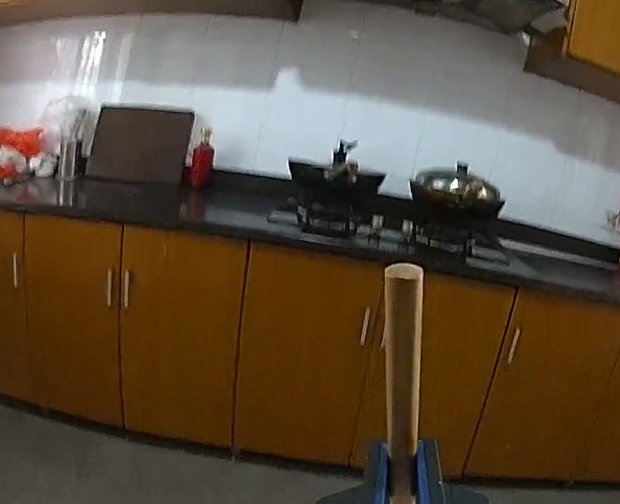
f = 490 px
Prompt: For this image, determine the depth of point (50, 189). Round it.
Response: 153 centimetres

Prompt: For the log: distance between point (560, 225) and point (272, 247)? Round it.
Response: 118 centimetres

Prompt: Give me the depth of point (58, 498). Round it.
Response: 113 centimetres

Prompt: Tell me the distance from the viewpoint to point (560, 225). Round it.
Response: 176 centimetres

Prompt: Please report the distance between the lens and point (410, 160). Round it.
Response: 177 centimetres

